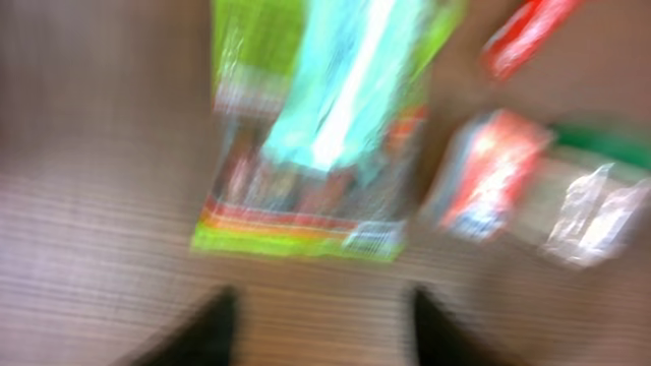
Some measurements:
### What is the red packet near (519, 39)'s position relative to the fingertips, in the tool frame?
[A] left 12.4 cm, down 6.4 cm, forward 15.9 cm [B] right 12.4 cm, up 6.4 cm, forward 15.9 cm [C] left 12.4 cm, up 6.4 cm, forward 15.9 cm [D] right 12.4 cm, down 6.4 cm, forward 15.9 cm
B

